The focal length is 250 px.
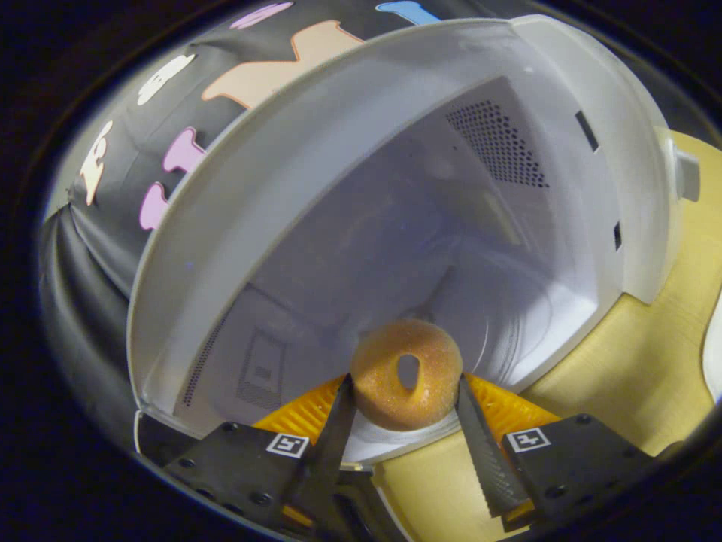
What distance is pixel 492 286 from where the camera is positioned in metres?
0.22

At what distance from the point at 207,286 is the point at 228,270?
0.01 metres

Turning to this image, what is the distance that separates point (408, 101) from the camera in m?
0.05

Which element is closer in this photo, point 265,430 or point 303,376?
point 265,430

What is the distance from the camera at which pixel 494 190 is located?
142mm

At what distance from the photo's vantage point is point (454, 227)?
12.12 inches

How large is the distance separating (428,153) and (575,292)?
18.6 cm

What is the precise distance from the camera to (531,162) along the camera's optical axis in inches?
3.35

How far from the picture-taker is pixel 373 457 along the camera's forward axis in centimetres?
18.1

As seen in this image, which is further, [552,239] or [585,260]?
[552,239]

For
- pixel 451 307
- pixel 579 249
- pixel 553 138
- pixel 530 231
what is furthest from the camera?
pixel 451 307

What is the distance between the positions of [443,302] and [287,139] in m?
0.24

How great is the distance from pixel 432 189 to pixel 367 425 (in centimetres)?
30.0

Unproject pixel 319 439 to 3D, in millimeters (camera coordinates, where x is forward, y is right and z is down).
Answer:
(68, -19, 71)

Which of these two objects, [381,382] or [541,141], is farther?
[381,382]

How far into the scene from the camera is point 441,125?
0.410 feet

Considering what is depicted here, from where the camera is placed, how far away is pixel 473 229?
24.9 cm

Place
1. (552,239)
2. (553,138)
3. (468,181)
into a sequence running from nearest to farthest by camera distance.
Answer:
(553,138) → (552,239) → (468,181)

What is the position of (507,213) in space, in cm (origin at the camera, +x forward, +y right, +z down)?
(15.2, 10.9, -5.1)

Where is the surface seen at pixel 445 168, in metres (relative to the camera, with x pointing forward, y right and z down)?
(0.182, 0.070, -0.103)

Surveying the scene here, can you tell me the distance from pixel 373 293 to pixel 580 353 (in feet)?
0.93

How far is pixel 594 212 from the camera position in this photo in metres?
0.08

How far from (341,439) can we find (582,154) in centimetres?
18.8
